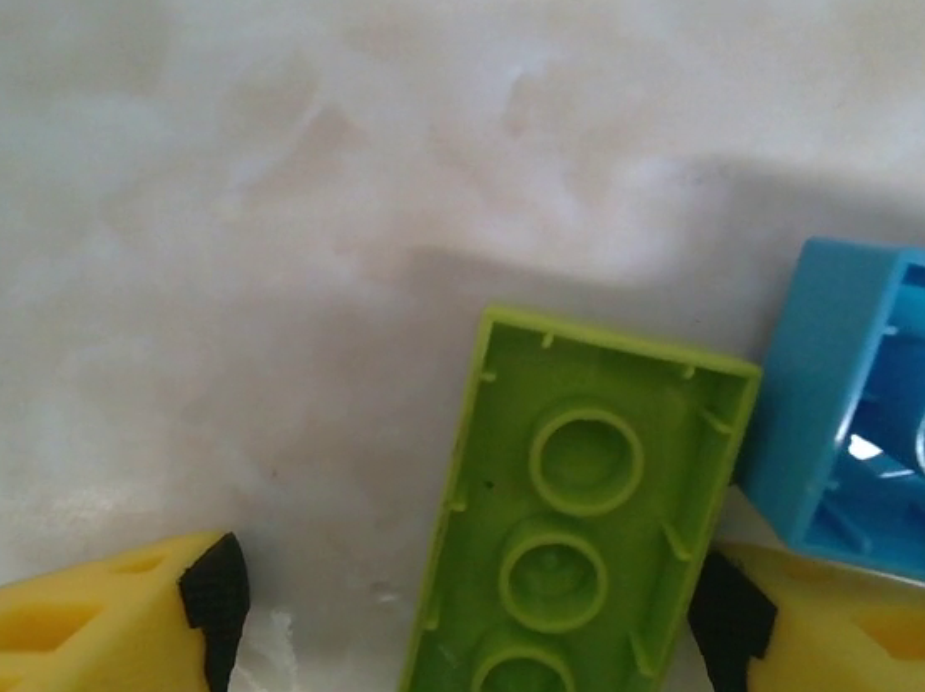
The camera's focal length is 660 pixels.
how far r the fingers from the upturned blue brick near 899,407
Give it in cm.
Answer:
About 6 cm straight-line.
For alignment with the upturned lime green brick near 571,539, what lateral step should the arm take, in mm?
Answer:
11 mm right, approximately.
